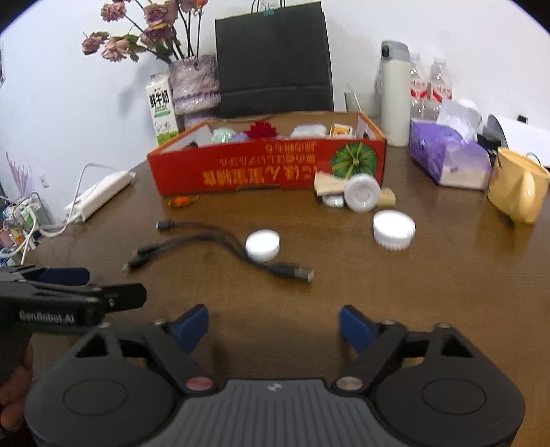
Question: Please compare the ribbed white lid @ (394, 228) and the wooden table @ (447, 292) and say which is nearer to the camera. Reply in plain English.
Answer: Measured from the camera, the closer of the ribbed white lid @ (394, 228) and the wooden table @ (447, 292) is the wooden table.

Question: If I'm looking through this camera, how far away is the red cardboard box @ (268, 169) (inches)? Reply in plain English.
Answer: Measured from the camera, the red cardboard box @ (268, 169) is 12.4 inches away.

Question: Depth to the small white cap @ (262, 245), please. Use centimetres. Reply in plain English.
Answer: Measured from the camera, the small white cap @ (262, 245) is 22.6 centimetres away.

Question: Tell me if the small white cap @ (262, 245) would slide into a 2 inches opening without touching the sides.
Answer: yes

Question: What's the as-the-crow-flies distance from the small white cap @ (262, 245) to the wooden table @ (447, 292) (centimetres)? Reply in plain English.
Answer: The vector from the small white cap @ (262, 245) to the wooden table @ (447, 292) has a length of 16.5 centimetres.

